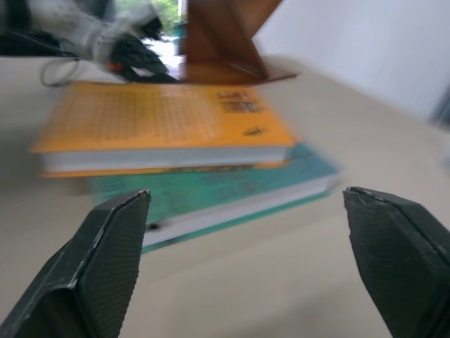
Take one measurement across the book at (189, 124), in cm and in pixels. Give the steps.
Real size: about 23.2 cm
Endpoints: (44, 129), (280, 121)
Apparent size = sqrt((280 - 44)^2 + (129 - 121)^2) = 236 px
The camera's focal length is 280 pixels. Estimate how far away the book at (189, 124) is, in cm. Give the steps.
Distance from the camera = focal length * real size / apparent size = 280 * 23.2 / 236 = 27.5 cm
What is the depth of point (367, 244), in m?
0.083
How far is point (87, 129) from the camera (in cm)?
25.8
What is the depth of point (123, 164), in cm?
24.6
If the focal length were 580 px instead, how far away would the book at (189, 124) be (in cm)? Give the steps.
Distance from the camera = focal length * real size / apparent size = 580 * 23.2 / 236 = 57.0 cm
